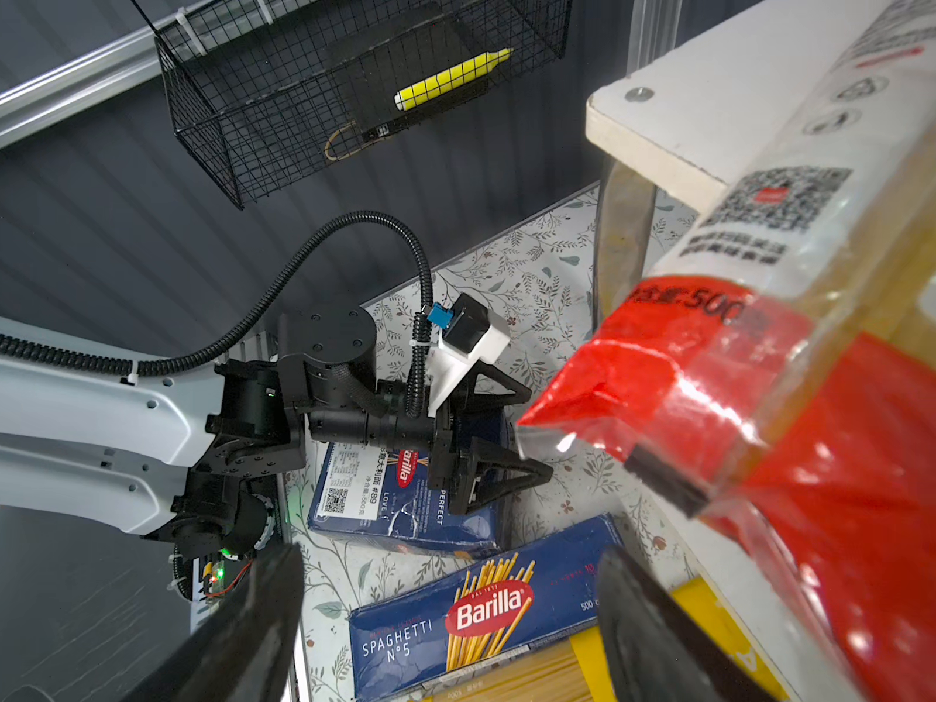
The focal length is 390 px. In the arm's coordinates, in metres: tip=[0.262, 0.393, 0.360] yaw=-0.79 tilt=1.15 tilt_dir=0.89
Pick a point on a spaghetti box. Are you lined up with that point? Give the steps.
Spaghetti box: at (429, 637)
Where the gripper would land if lowered straight down: (529, 641)
Error right in the picture ≈ -0.087 m
Error up in the picture ≈ 0.005 m
Picture right, in the arm's axes = (cos(yaw), sin(yaw)) = (cos(-0.79), sin(-0.79)) = (0.704, -0.710)
Picture up, in the arm's axes = (-sin(yaw), cos(yaw)) = (0.710, 0.704)
Move = error right * picture right + error up * picture up = -0.087 * (0.704, -0.710) + 0.005 * (0.710, 0.704) = (-0.058, 0.065) m
New position = tip + move = (0.262, 0.393) + (-0.058, 0.065) = (0.204, 0.458) m
Length of the move = sqrt((-0.058)^2 + 0.065^2) = 0.087 m
Lined up (within 0.02 m)? 0.087 >= 0.02, so no
